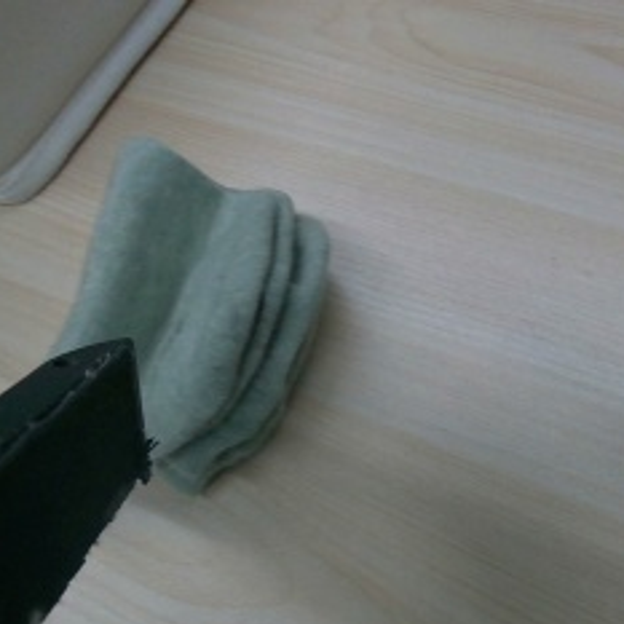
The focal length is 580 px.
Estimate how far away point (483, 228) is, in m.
0.178
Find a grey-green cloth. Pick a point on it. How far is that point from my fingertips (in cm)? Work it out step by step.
Where the fingertips would meet: pixel (417, 354), depth ≈ 11.2 cm
Grey-green cloth: pixel (194, 287), depth ≈ 14.9 cm
Ahead = object depth - fingertip depth = 14.9 - 11.2 = 3.7 cm
Right of the fingertips ≈ -5.4 cm
Down from the fingertips ≈ -1.5 cm
Total distance = sqrt(ahead^2 + right^2 + down^2) = sqrt(3.7^2 + (-5.4)^2 + (-1.5)^2) = 6.7 cm
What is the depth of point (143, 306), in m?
0.143
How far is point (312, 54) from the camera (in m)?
0.217
